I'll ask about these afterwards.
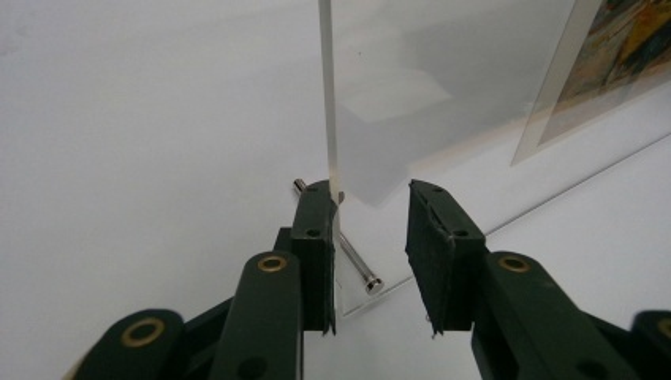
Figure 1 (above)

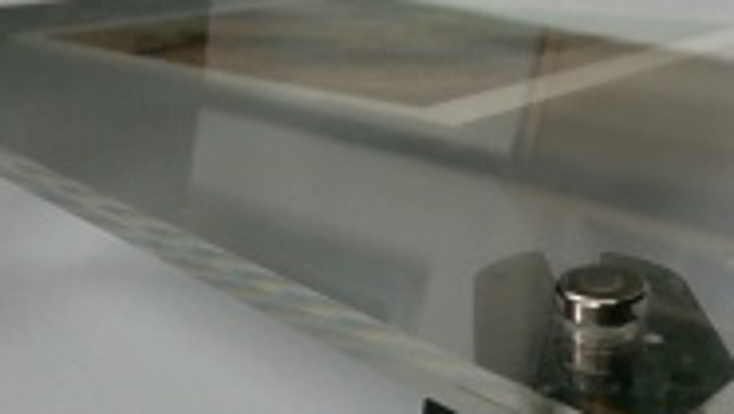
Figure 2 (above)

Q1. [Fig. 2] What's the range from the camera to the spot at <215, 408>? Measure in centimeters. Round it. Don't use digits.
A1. Twenty-two centimetres

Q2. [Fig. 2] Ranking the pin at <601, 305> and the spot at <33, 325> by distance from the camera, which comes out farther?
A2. The spot at <33, 325>

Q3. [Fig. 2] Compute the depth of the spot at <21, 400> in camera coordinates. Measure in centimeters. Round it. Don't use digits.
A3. Twenty-six centimetres

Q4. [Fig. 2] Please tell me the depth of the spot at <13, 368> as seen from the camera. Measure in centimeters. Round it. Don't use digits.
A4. Twenty-eight centimetres

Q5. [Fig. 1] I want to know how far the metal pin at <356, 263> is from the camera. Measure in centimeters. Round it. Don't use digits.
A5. Sixteen centimetres

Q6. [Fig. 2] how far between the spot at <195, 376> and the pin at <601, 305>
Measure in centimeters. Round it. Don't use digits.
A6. Eighteen centimetres

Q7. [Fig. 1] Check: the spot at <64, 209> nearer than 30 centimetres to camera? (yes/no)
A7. Yes

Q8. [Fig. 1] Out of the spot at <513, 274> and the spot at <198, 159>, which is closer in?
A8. The spot at <513, 274>

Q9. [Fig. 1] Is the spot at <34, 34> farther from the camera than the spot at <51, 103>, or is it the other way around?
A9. The spot at <34, 34>

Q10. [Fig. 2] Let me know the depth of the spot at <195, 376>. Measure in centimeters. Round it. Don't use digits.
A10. Twenty-four centimetres

